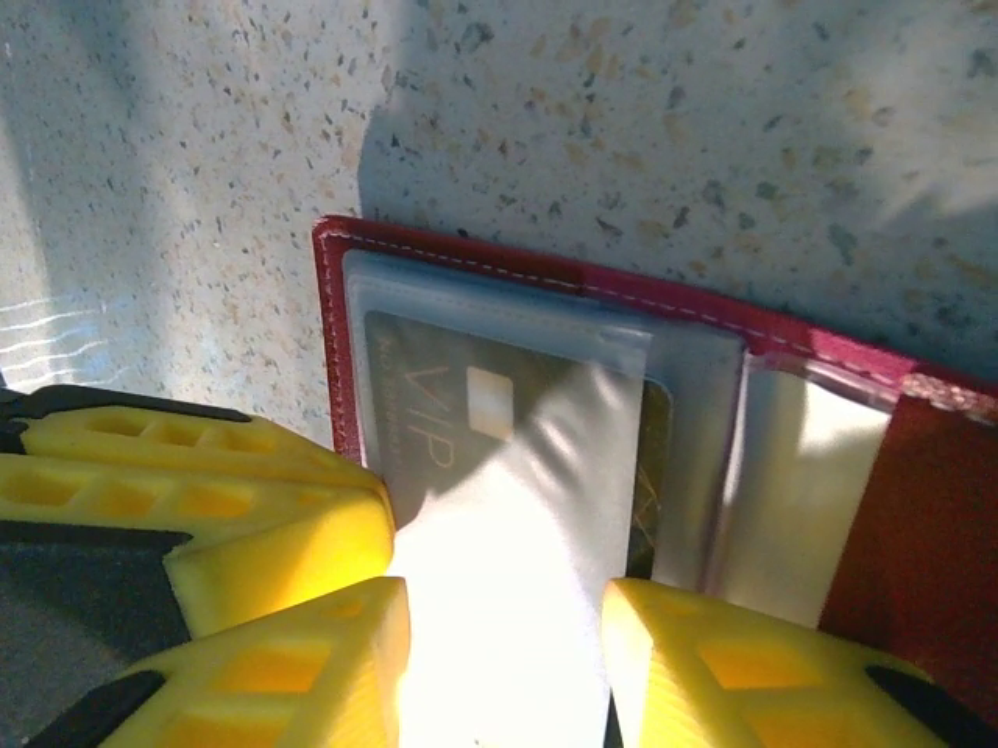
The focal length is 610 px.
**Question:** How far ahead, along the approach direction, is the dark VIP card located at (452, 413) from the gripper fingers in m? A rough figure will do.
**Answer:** 0.03m.

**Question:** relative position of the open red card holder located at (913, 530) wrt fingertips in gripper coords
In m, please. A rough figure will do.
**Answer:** Right: 0.04m; up: 0.03m; back: 0.02m.

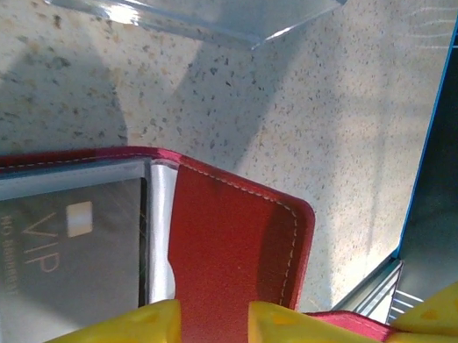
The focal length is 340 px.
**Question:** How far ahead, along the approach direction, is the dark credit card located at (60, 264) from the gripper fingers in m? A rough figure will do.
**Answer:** 0.02m.

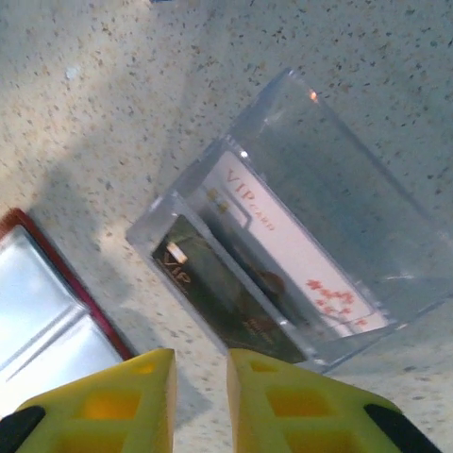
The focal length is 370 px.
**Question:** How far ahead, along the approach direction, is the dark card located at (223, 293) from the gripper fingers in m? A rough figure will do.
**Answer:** 0.08m.

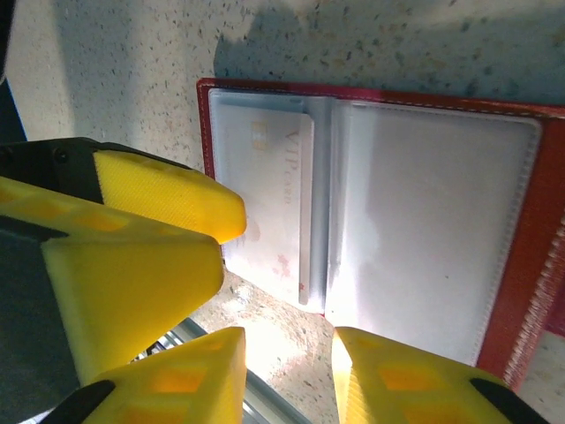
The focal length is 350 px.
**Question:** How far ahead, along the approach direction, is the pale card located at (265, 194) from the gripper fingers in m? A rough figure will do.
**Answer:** 0.07m.

